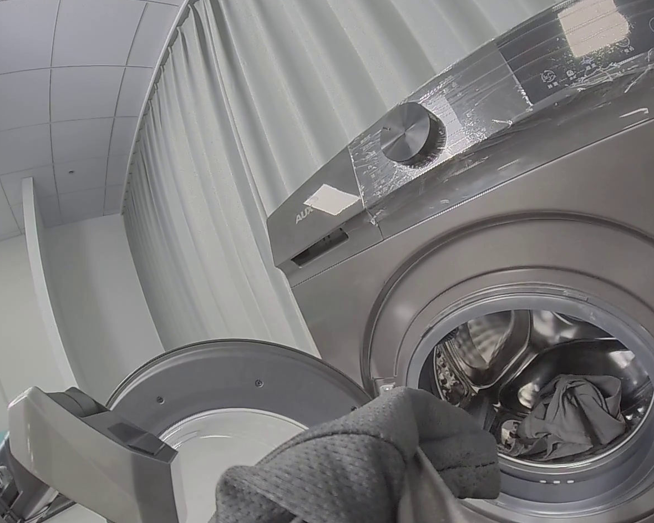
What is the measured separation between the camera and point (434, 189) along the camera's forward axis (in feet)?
0.87

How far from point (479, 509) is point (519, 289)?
372mm

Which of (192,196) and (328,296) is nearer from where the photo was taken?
(328,296)

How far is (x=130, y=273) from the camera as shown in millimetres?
3728

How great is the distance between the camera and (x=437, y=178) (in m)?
0.26

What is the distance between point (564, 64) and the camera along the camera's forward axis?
15.5 centimetres

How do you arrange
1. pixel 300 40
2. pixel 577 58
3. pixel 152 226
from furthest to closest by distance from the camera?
pixel 152 226 > pixel 300 40 > pixel 577 58

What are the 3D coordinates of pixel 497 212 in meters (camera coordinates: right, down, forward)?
(0.150, -0.047, 0.229)

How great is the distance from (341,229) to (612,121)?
1.033 ft

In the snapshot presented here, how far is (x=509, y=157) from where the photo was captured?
8.22 inches

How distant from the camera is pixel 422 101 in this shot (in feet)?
0.85

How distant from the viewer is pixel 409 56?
30.69 inches

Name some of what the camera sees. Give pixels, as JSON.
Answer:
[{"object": "cloth", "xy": [319, 490]}]

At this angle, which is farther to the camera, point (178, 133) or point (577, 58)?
point (178, 133)

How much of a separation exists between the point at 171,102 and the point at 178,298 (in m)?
1.66

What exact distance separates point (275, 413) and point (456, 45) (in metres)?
0.97

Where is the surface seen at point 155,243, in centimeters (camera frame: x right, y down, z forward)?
(-177.0, -20.9, 282.3)

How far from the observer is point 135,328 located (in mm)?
3447
